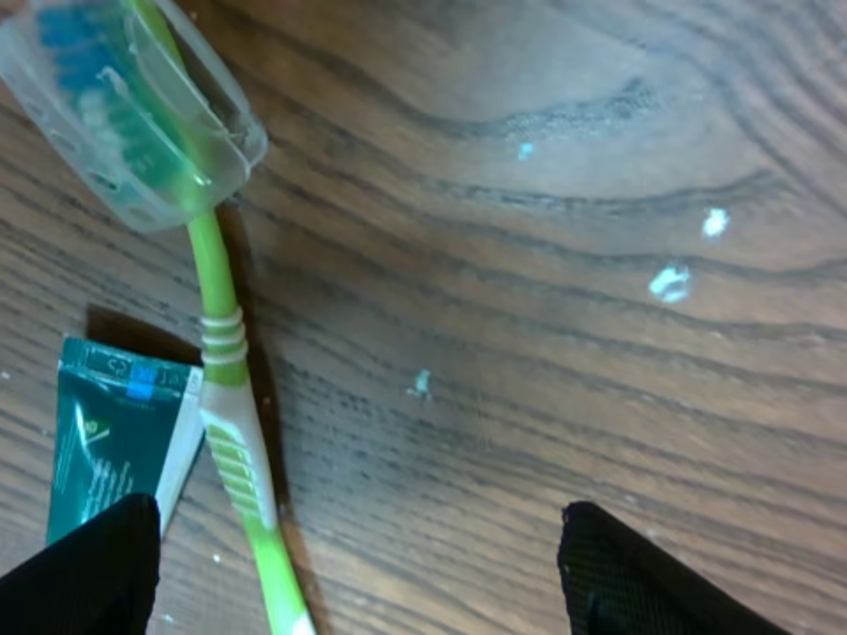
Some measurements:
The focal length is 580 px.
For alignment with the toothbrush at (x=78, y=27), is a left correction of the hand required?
yes
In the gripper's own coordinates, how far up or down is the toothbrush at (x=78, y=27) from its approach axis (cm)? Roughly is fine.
7 cm up
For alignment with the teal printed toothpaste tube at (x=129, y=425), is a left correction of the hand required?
yes
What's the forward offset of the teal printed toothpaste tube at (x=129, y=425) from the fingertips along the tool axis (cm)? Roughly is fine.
3 cm
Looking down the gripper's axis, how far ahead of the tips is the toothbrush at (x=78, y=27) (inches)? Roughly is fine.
1 in
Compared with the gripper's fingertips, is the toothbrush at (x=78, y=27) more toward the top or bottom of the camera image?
top
